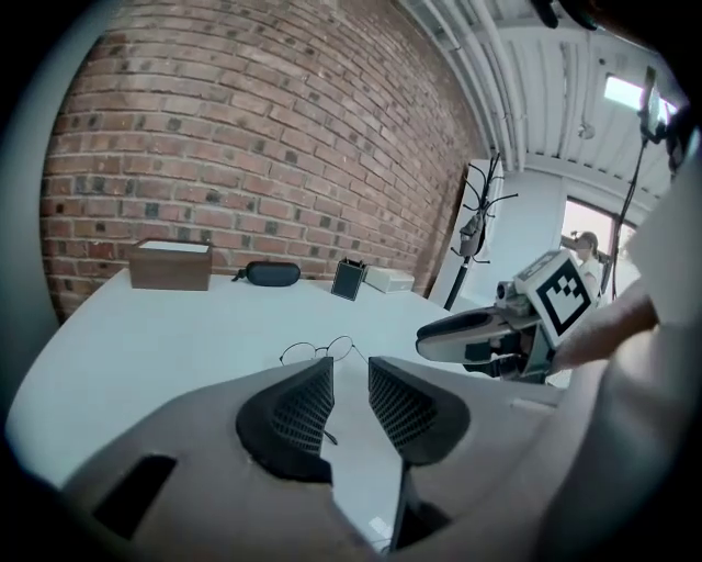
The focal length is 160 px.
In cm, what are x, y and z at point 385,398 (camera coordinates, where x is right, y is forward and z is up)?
(2.2, 9.0, -7.8)

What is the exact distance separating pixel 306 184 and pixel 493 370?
64.2 centimetres

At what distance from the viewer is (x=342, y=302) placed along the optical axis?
530 mm

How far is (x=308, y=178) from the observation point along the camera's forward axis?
50.2 centimetres

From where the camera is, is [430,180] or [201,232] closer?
[201,232]

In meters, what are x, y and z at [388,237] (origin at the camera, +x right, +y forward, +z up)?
(0.201, 0.866, 0.211)

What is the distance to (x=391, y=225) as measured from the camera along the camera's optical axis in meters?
0.843

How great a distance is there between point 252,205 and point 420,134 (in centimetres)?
94.9

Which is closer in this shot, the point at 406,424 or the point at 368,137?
the point at 406,424

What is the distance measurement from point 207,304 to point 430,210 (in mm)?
1247

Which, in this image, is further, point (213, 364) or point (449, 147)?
point (449, 147)

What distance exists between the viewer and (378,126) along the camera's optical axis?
567 mm

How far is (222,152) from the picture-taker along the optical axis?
12.51 inches

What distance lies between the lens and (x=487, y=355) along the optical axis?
125 mm

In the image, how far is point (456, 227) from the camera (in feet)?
4.012

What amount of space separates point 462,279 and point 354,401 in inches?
41.35

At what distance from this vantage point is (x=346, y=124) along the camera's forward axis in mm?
488

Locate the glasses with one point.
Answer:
(319, 352)
